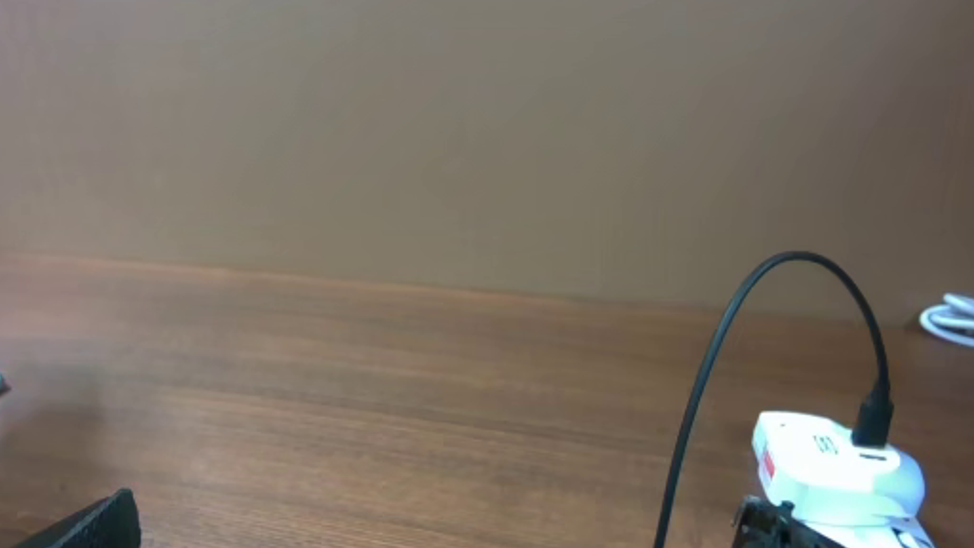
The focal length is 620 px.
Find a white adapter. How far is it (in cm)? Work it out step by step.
Pixel: (851, 486)
Edge pixels: (829, 523), (844, 429)
Span in the image = √((844 - 829)² + (523 - 429)²) = 95 px
Real span ≈ 5.0 cm
Depth = focal length · real span / span in the image = 620 · 5.0 / 95 = 32.6 cm
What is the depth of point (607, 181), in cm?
56.9
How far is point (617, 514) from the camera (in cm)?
35.2
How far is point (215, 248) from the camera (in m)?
0.690
